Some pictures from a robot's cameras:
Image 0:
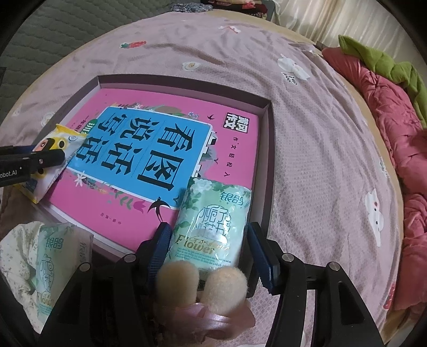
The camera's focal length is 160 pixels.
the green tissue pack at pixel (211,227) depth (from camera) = 108 millimeters
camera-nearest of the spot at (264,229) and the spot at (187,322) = The spot at (187,322)
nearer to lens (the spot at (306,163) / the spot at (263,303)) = The spot at (263,303)
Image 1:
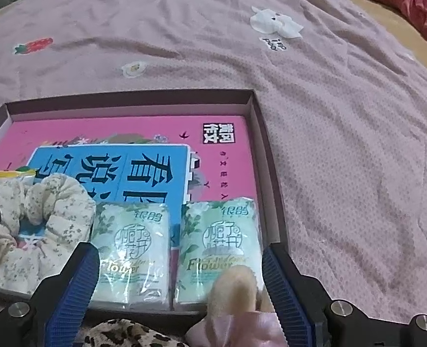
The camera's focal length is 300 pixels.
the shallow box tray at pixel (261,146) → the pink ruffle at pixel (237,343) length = 175 millimeters
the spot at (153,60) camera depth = 387 millimeters
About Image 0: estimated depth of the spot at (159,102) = 205 millimeters
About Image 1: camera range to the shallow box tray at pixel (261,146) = 263 millimeters
